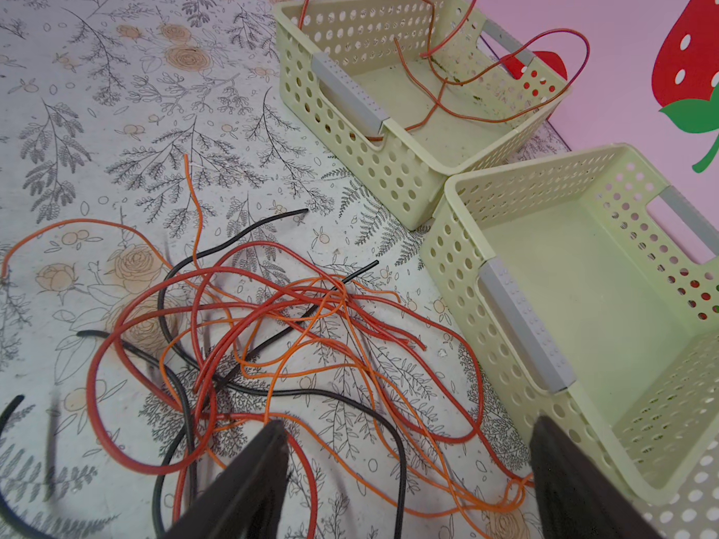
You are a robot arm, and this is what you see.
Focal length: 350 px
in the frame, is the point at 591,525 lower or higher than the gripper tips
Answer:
lower
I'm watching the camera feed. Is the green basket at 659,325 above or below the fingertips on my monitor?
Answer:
above
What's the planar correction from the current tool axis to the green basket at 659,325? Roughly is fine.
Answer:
27 centimetres to the right, then 15 centimetres down
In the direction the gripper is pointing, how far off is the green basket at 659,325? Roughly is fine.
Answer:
approximately 23 centimetres
